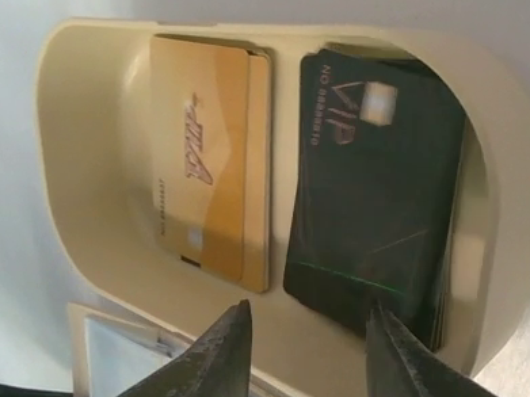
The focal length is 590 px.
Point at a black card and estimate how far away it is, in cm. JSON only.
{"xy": [382, 114], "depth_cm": 17.0}
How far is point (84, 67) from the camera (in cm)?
22.3
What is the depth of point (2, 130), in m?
0.34
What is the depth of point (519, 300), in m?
0.15
